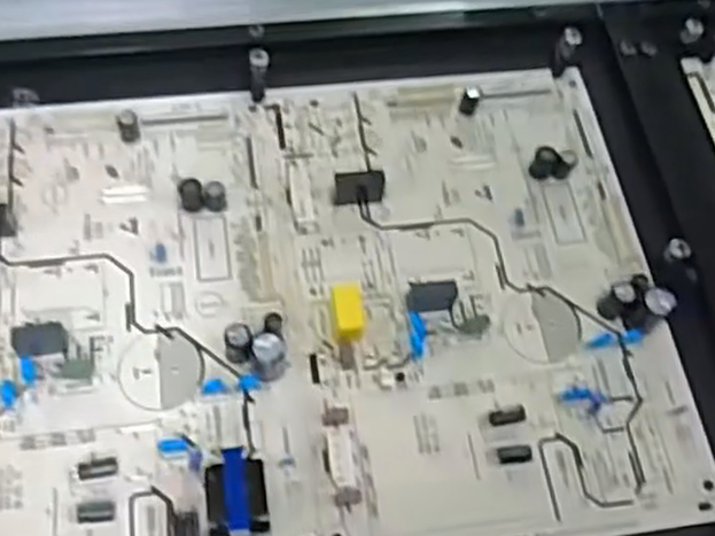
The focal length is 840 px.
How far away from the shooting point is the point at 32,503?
283mm

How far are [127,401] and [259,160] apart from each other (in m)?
0.113

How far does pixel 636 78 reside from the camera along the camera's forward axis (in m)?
0.377

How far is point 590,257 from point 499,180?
4.9 cm

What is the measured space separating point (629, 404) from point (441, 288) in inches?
3.24

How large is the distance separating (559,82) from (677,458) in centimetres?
17.1

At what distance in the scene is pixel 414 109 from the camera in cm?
36.6

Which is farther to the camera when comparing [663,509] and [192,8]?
[192,8]

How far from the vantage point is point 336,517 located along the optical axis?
29.1cm

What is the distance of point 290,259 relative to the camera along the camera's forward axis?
0.332 meters

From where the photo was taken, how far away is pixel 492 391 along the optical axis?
31.5 cm

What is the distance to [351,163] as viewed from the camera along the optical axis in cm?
35.4

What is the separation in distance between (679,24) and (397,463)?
241mm

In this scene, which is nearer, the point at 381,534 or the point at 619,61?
the point at 381,534

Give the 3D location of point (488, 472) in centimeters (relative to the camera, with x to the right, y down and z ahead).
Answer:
(4.6, 7.2, 30.2)

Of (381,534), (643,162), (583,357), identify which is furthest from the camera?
(643,162)

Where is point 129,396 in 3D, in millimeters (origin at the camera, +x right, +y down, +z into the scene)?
(-83, 46, 302)

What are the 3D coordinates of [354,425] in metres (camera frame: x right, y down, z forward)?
(-0.002, 0.056, 0.304)

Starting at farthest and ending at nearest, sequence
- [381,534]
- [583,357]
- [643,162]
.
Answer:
[643,162]
[583,357]
[381,534]

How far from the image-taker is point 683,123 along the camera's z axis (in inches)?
14.78

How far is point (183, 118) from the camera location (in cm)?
35.5

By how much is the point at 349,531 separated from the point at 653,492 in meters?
0.110

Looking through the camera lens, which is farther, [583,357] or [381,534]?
[583,357]
